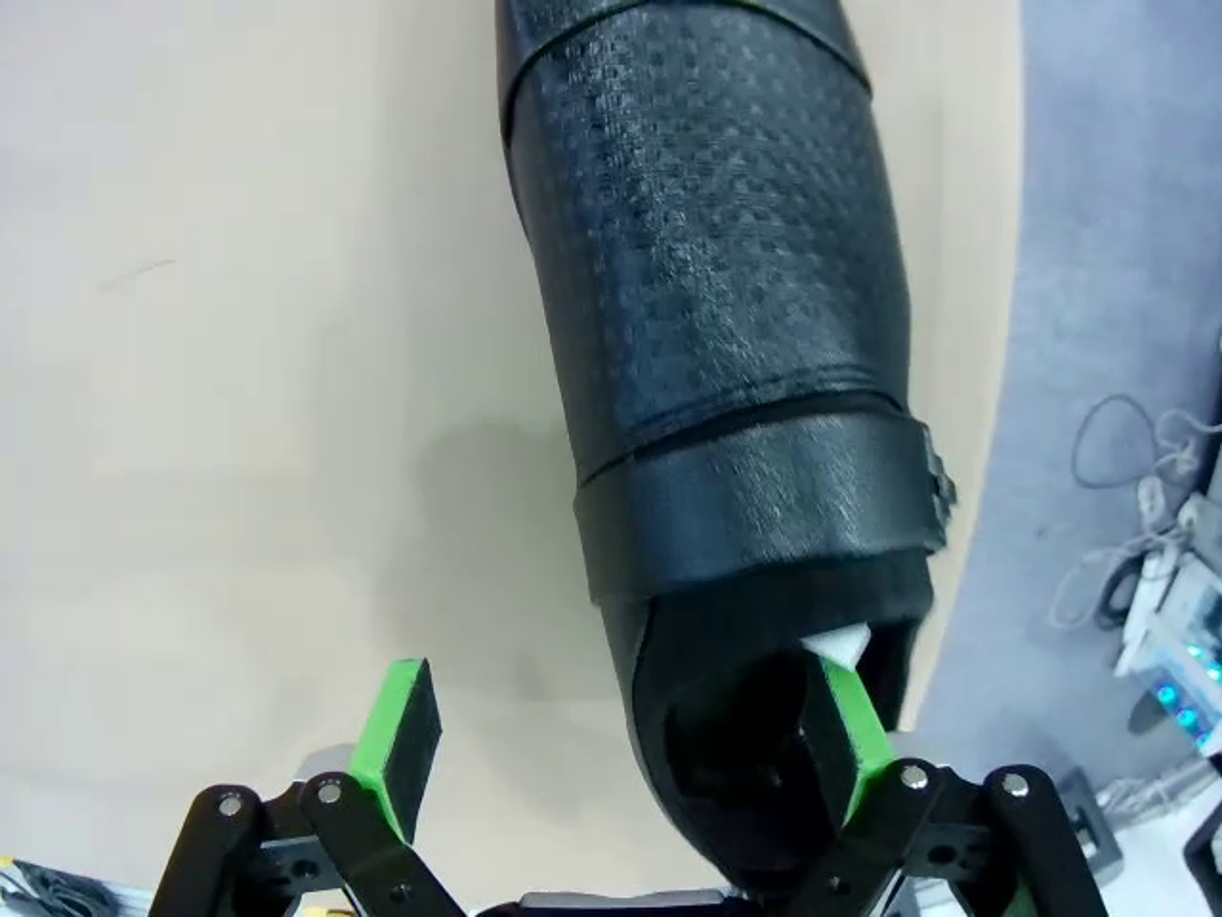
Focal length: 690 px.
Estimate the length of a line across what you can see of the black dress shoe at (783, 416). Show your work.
Real size ≈ 6.2 cm
Opposite edges: (575, 457), (907, 392)
Size in pixels = √((907 − 575)² + (457 − 392)²) = 338 px
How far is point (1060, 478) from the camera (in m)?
1.340
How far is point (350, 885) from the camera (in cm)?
7.6
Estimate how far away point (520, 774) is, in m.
0.260
